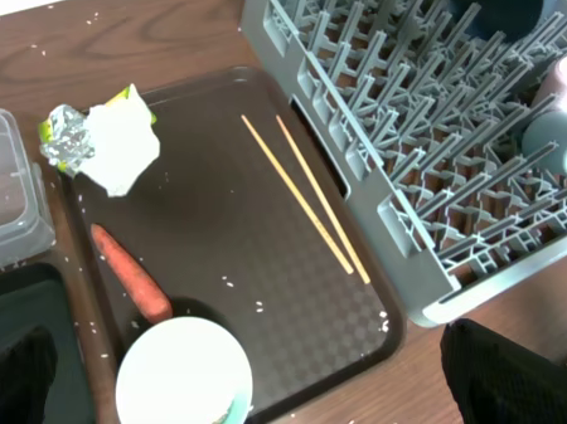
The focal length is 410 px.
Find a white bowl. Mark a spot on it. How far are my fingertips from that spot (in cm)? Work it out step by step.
Where the fingertips would meet: at (246, 342), depth ≈ 9.5 cm
White bowl: at (184, 385), depth ≈ 39.4 cm
Forward = object depth - fingertip depth = 39.4 - 9.5 = 29.9 cm
Right of the fingertips ≈ -6.2 cm
Down from the fingertips ≈ 14.8 cm
Distance = sqrt(forward^2 + right^2 + down^2) = sqrt(29.9^2 + (-6.2)^2 + 14.8^2) = 33.9 cm
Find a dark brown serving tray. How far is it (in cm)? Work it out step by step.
Pixel: (209, 220)
Opposite edges: (102, 313), (337, 188)
Apparent size = sqrt((337 - 102)^2 + (313 - 188)^2) = 266 px
Actual size ≈ 29.7 cm
Depth = focal length * actual size / apparent size = 410 * 29.7 / 266 = 45.8 cm
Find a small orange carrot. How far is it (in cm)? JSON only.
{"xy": [153, 303], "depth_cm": 40.6}
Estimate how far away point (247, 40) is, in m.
0.593
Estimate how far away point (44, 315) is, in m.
0.413
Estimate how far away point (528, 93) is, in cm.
57.9
